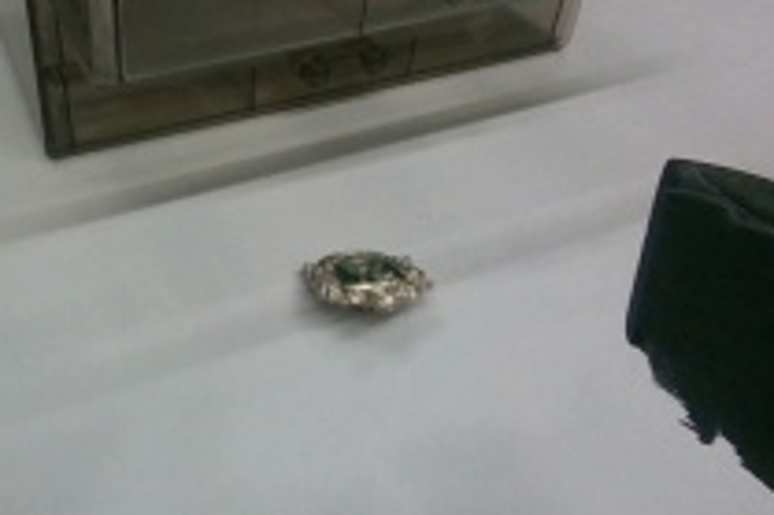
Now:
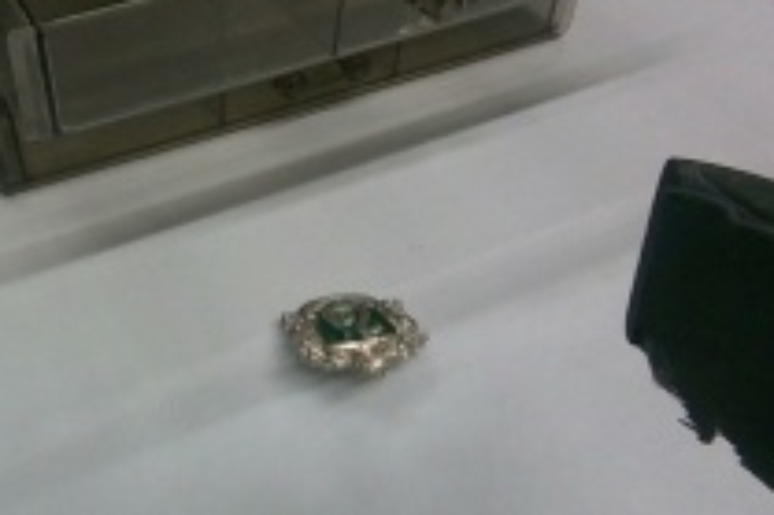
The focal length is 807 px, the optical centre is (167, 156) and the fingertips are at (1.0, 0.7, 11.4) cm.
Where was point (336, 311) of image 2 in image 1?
[352, 262]
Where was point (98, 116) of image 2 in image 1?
[157, 68]
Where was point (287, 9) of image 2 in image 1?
out of view
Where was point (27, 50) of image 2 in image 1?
[103, 1]
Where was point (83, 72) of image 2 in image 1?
[147, 26]
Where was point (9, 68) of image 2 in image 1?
[83, 21]
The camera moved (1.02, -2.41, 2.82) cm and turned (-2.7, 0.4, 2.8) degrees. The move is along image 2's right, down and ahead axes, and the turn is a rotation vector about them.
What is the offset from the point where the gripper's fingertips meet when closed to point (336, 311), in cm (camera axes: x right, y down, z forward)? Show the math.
Same point in image 1: (352, 262)
Lens distortion: small
Without the rotation = (352, 262) rotated by (2.7, -0.4, -2.8) degrees = (349, 214)
Disparity in y = 214 − 311 = -97 px
Pixels from centre = 214 − 156 = 58 px
Depth = (focal length × move down − pixels from centre × move ahead) ÷ disparity = (807 × (-2.41) − 58 × 2.82) ÷ (-97) = (-1944.87 − 163.56) ÷ (-97) = -2108.43 ÷ (-97) = 21.7 cm
Right of the camera = (x − centre x) × depth ÷ focal length = (336 − 167) × 21.7 ÷ 807 = 4.5 cm
Down from the camera = (y − centre y) × depth ÷ focal length = (311 − 156) × 21.7 ÷ 807 = 4.2 cm
From the fingertips = (right, down, depth) − fingertips = (4.5, 4.2, 21.7) − (1.0, 0.7, 11.4) = (3.5, 3.5, 10.3) cm
Between the fingers? no
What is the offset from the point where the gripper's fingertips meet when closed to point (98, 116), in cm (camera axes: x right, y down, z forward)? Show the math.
Same point in image 1: (157, 68)
Lens distortion: small
Without the rotation = (157, 68) rotated by (2.7, -0.4, -2.8) degrees = (146, 30)
Disparity in y = 30 − 116 = -86 px
Pixels from centre = 30 − 156 = -126 px
Depth = (focal length × move down − pixels from centre × move ahead) ÷ disparity = (807 × (-2.41) − (-126) × 2.82) ÷ (-86) = (-1944.87 − (-355.32)) ÷ (-86) = -1589.55 ÷ (-86) = 18.5 cm
Right of the camera = (x − centre x) × depth ÷ focal length = (98 − 167) × 18.5 ÷ 807 = -1.6 cm
Down from the camera = (y − centre y) × depth ÷ focal length = (116 − 156) × 18.5 ÷ 807 = -0.9 cm
From the fingertips = (right, down, depth) − fingertips = (-1.6, -0.9, 18.5) − (1.0, 0.7, 11.4) = (-2.6, -1.6, 7.1) cm
Between the fingers? no
